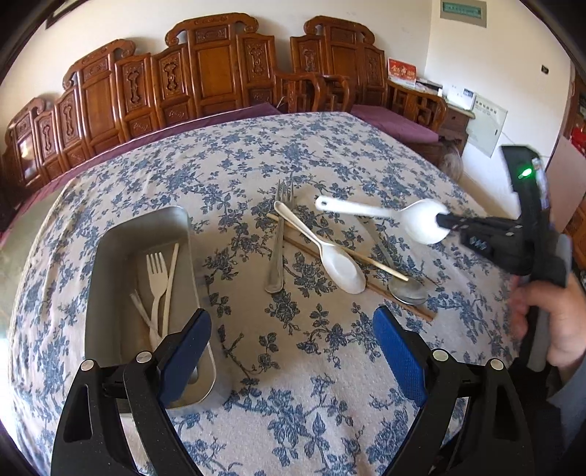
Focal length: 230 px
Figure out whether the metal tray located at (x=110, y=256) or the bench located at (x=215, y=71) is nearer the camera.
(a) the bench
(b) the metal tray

b

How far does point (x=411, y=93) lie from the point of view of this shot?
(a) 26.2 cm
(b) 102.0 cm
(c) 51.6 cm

b

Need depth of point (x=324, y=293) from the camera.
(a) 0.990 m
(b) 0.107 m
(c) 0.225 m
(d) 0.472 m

c

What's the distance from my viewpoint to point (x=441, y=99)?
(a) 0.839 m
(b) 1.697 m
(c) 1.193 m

a

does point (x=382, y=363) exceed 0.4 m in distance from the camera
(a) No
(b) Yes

a

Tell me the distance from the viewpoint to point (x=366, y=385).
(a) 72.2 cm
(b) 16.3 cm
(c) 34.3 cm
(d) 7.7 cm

b

